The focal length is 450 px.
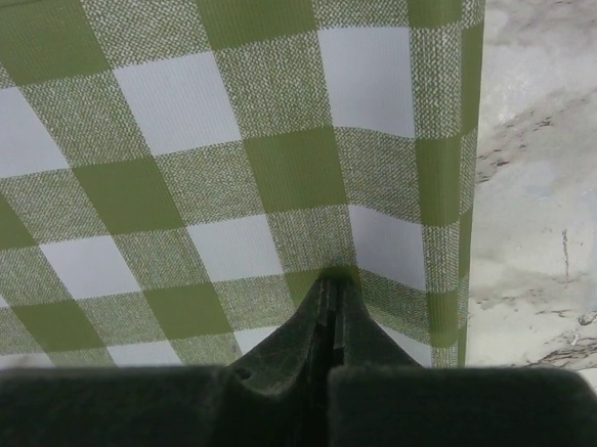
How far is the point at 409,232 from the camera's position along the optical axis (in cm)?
12.5

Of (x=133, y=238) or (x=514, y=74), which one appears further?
(x=133, y=238)

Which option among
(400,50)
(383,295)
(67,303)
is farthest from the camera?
(67,303)

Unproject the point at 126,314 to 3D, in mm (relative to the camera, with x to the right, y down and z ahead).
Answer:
(-60, 32, 165)

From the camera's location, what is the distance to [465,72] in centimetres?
10.0

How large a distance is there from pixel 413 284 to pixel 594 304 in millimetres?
70

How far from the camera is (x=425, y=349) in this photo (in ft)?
0.493

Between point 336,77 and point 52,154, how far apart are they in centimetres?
8.0

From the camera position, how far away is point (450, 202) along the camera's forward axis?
0.376 feet

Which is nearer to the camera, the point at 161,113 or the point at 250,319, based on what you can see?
the point at 161,113

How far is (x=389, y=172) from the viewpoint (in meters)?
0.117

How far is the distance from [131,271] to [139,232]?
0.057 ft

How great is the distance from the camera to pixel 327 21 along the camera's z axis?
0.099m

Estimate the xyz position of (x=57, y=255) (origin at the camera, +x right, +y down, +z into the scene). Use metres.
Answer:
(-0.076, 0.010, 0.152)

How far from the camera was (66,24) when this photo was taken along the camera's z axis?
4.27 inches

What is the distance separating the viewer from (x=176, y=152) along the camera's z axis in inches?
4.92

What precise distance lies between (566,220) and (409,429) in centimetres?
12.4

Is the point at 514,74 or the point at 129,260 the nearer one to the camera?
the point at 514,74

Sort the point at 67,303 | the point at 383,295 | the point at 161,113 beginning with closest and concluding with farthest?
1. the point at 161,113
2. the point at 383,295
3. the point at 67,303

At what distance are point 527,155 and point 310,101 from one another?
6.2cm

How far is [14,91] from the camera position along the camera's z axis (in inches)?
4.72

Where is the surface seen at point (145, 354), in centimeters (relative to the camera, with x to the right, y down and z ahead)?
(-5.7, 5.0, 17.6)

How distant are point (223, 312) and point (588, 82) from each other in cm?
13.2
